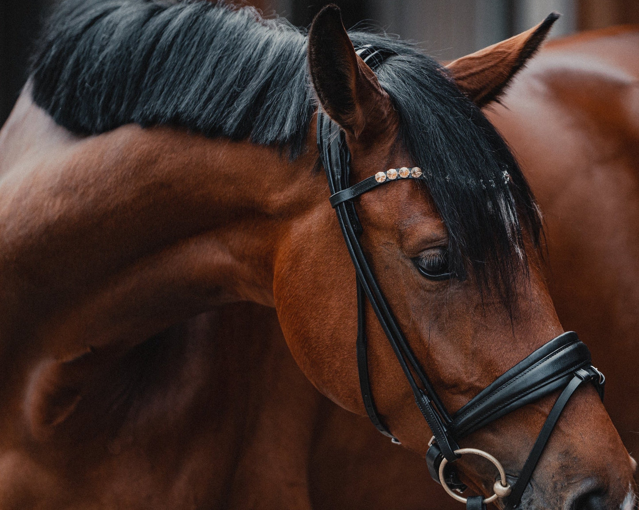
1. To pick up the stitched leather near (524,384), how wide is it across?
4.1 centimeters
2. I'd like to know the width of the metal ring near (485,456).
8.1 centimeters
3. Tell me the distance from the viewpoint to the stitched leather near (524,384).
95.2 centimeters
